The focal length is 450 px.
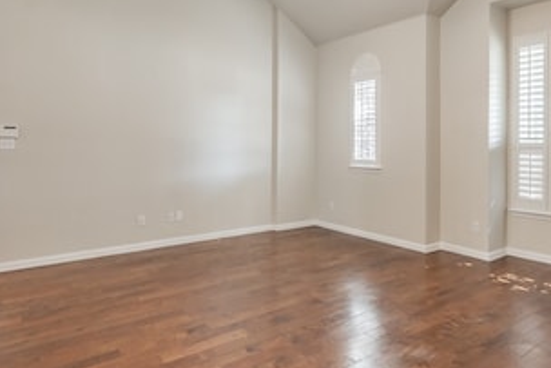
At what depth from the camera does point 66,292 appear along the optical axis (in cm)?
433

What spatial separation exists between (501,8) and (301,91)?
10.3ft

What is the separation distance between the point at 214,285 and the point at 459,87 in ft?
11.6

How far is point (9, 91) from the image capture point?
4.98m

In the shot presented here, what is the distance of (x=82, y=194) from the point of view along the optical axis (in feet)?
17.8

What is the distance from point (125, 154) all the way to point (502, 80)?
456 centimetres

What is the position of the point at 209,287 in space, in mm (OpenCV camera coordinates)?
(-565, 928, 4382)

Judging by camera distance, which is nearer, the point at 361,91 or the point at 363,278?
the point at 363,278

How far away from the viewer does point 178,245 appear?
602 centimetres

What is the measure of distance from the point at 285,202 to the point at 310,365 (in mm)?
4218

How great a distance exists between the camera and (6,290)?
4.43m

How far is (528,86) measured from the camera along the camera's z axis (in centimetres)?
471

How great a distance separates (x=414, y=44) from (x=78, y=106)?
4029mm

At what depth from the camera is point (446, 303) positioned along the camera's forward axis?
372 centimetres

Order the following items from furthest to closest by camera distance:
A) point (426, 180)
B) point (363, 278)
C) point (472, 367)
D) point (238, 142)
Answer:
point (238, 142), point (426, 180), point (363, 278), point (472, 367)

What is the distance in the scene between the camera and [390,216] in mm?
5940

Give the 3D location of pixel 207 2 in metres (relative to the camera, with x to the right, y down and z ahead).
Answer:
(-0.86, -2.45, 6.04)

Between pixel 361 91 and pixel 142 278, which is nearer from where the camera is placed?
pixel 142 278

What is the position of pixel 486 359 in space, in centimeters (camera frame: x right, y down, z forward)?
(134, 109, 277)

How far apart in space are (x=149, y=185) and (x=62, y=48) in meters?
1.82

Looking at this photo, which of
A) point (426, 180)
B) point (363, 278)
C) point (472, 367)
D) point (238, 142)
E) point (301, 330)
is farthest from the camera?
point (238, 142)

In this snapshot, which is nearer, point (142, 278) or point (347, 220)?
point (142, 278)

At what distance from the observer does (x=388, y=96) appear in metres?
5.86
